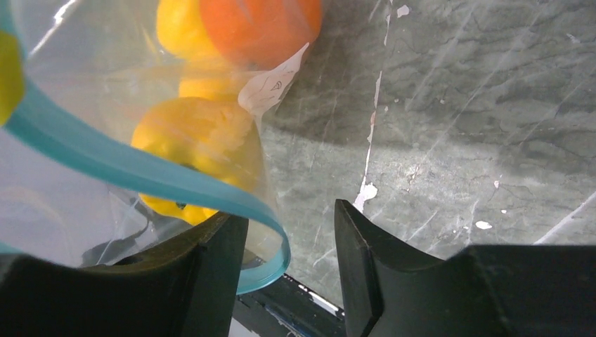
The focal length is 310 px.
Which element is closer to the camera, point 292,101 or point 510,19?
point 510,19

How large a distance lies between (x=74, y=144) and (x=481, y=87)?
0.188 m

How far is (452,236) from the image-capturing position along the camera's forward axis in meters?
0.205

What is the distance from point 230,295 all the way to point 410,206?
149 mm

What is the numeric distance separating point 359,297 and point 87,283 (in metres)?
0.064

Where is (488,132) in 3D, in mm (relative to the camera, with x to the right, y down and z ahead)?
(107, -20, 175)

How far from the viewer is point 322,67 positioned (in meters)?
0.232

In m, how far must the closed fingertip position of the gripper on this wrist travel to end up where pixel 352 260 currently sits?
0.060

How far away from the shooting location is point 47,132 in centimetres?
6.3

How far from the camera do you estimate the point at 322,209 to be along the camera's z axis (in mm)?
270

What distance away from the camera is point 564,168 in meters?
0.158

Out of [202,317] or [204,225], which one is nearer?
[202,317]

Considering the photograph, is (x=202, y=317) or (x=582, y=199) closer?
(x=202, y=317)

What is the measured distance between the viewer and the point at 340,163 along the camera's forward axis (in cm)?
24.5

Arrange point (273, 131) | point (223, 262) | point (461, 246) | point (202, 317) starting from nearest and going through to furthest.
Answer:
point (202, 317) → point (223, 262) → point (461, 246) → point (273, 131)

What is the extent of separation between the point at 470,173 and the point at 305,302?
217 mm

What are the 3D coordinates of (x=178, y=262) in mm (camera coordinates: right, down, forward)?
(-29, 22, 71)

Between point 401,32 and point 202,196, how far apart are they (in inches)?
6.35

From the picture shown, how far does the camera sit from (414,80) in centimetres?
19.3

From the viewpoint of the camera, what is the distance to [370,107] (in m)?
0.217

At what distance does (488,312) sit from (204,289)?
7.1 cm

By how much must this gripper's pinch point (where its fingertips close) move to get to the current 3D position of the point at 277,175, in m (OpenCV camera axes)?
(-0.019, -0.011, 0.145)

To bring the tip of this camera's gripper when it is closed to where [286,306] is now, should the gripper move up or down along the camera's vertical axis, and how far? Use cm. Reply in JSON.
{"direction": "down", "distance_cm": 13.8}

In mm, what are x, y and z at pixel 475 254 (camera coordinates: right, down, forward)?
(19, 10, 34)

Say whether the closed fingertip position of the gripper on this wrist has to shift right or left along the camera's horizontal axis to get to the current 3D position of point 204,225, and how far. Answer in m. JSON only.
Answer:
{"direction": "left", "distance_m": 0.028}

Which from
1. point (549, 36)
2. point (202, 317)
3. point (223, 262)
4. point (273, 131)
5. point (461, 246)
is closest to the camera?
point (202, 317)

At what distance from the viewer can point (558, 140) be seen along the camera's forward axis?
157mm
